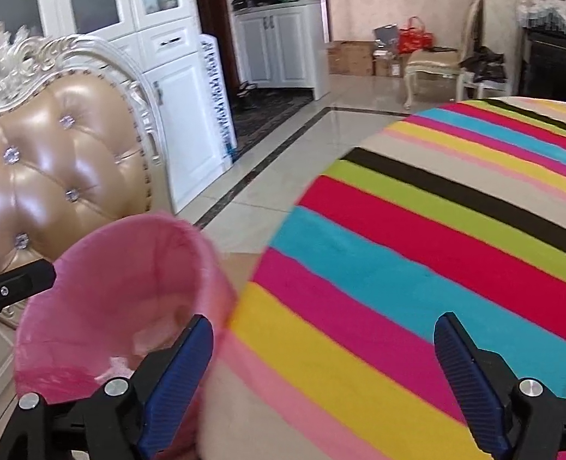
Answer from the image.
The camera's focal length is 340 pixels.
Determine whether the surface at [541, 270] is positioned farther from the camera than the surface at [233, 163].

No

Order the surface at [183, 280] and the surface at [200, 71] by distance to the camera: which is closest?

The surface at [183, 280]

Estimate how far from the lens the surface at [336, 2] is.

342.7 cm

